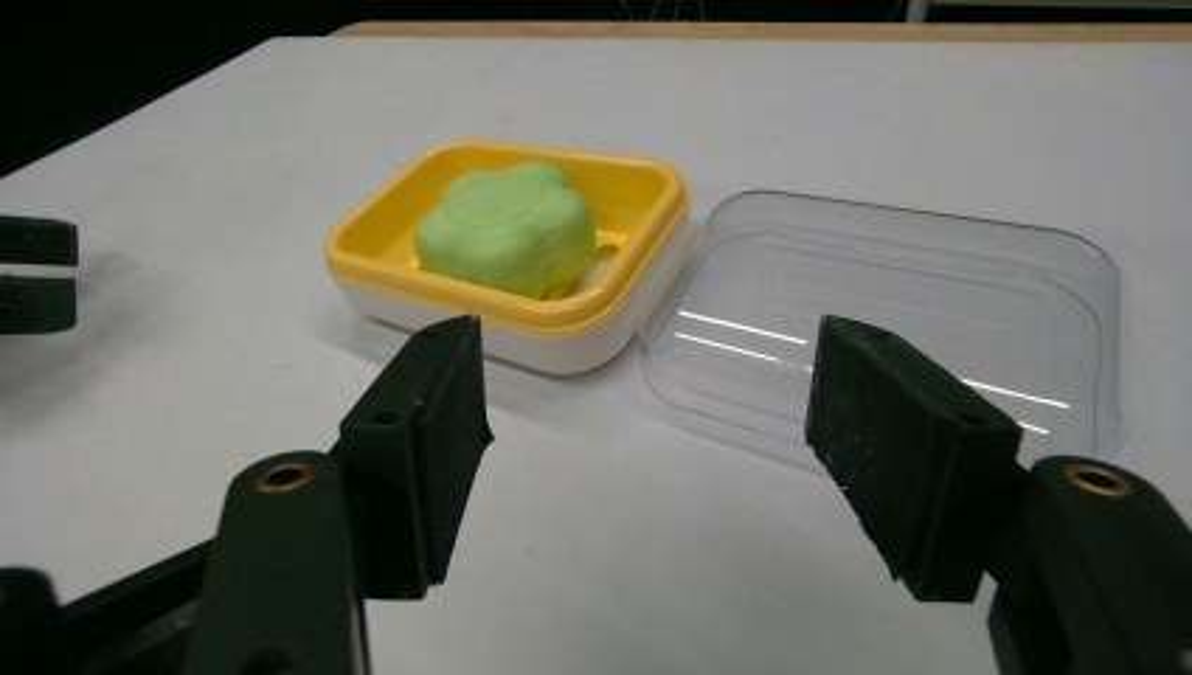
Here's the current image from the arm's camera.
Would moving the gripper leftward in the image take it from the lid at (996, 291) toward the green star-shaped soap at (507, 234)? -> Yes.
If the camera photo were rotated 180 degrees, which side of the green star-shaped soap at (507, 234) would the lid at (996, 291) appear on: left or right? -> Left.
